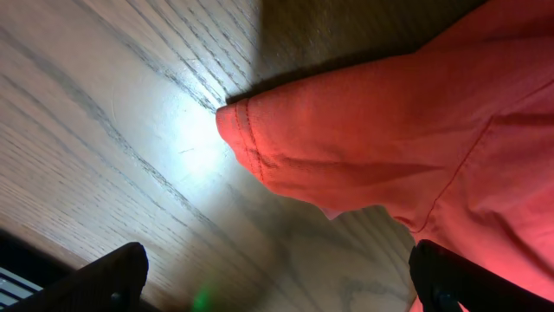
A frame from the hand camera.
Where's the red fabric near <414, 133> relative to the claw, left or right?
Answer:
Looks like right.
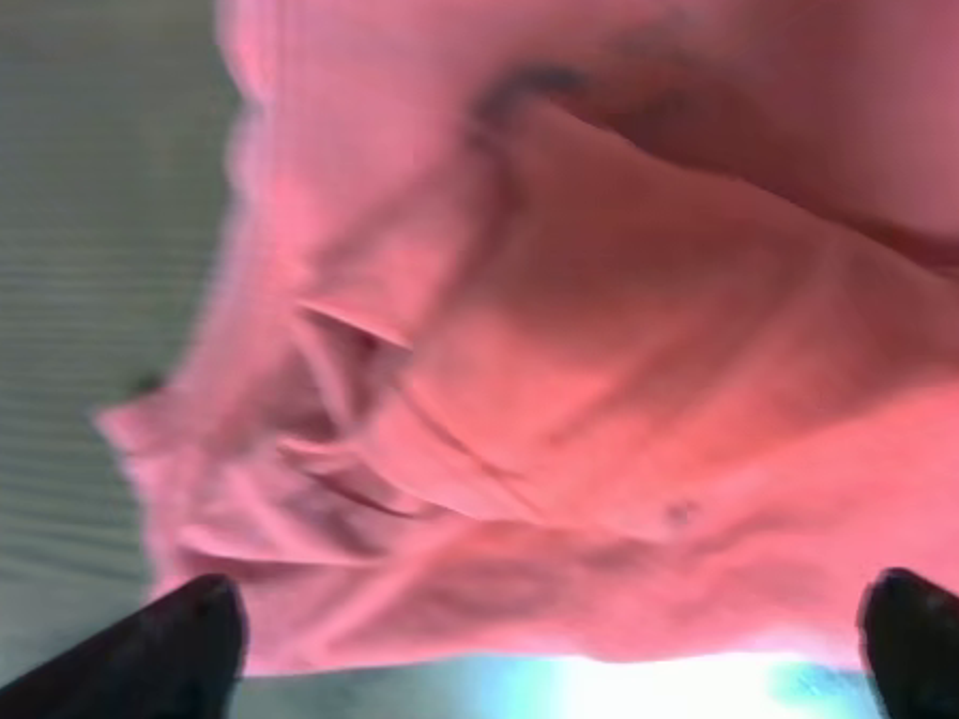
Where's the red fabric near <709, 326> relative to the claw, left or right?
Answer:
Looks like right.
